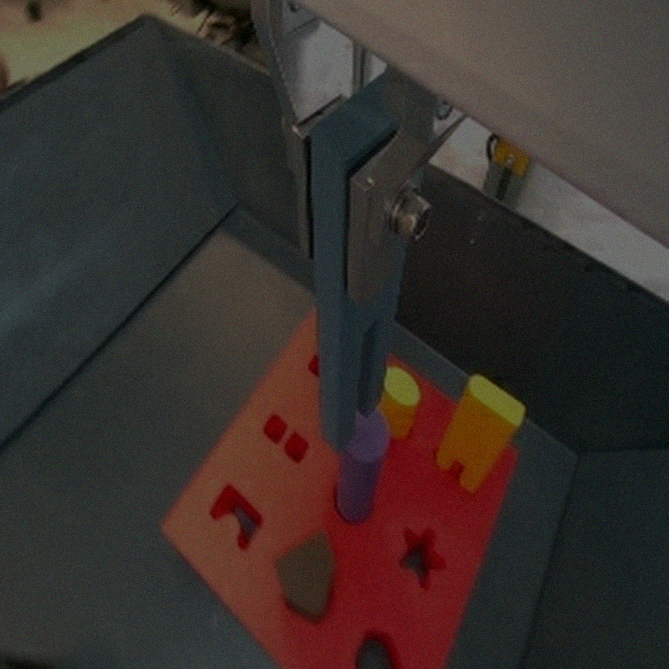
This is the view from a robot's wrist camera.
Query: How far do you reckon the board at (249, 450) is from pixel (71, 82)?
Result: Close to 37.8 cm.
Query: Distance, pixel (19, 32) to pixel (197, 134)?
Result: Looks like 174.6 cm.
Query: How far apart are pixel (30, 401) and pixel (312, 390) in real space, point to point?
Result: Straight line: 30.5 cm.
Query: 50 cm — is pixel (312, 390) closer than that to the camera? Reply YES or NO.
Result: YES
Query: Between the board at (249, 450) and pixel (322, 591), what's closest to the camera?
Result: Pixel (322, 591).
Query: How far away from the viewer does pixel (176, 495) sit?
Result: The camera is 40.4 cm from pixel (176, 495).
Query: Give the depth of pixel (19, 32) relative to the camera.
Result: Its depth is about 168.4 cm.
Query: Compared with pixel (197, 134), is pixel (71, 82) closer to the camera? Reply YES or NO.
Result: YES
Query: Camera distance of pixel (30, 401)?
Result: About 43.1 cm.
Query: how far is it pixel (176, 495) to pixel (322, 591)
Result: It's about 19.5 cm.
